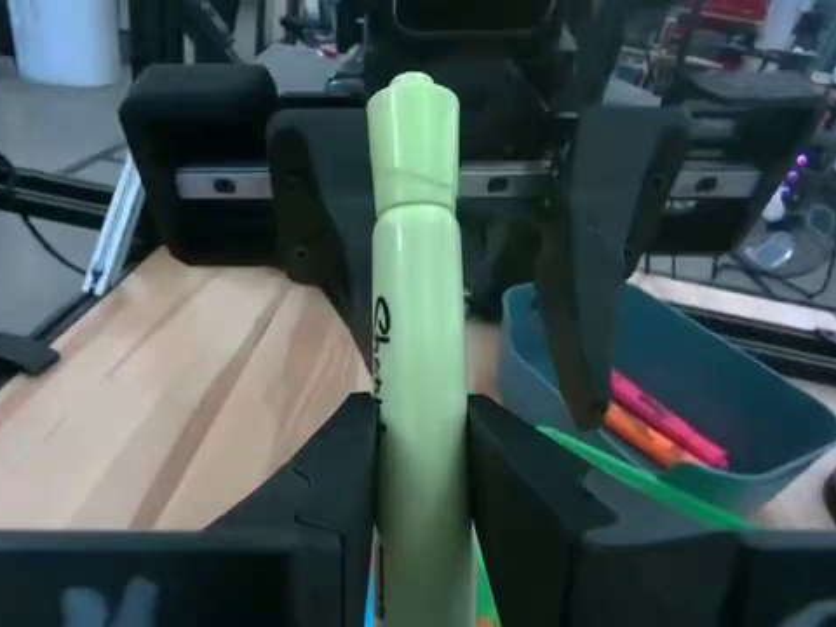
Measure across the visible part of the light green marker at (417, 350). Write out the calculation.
True size ≈ 1.6 cm
Edge pixels: (372, 352), (463, 349)
Apparent size = √((463 − 372)² + (352 − 349)²) = 91 px
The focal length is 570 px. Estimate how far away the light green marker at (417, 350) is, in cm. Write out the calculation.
Depth = focal length × true size / apparent size = 570 × 1.6 / 91 = 10.0 cm
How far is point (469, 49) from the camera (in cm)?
15.1
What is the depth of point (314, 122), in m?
0.14
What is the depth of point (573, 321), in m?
0.13
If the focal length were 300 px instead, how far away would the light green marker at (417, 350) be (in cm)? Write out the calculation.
Depth = focal length × true size / apparent size = 300 × 1.6 / 91 = 5.3 cm
